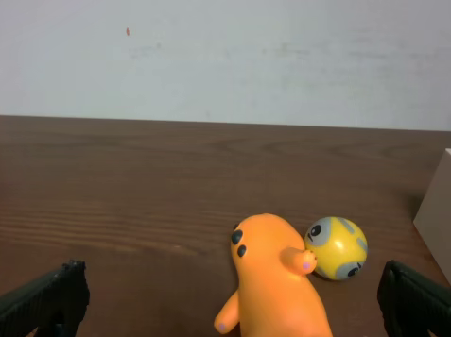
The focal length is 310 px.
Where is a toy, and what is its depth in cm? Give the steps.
Location: (335, 239)
Endpoints: (325, 218), (349, 276)
Span in pixels = √((349 − 325)² + (276 − 218)²) = 63 px
Physical span ≈ 5.7 cm
Depth = focal length × physical span ÷ span in pixels = 310 × 5.7 ÷ 63 = 28.0 cm
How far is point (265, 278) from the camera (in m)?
0.23
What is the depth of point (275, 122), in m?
0.61
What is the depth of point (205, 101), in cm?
59.2
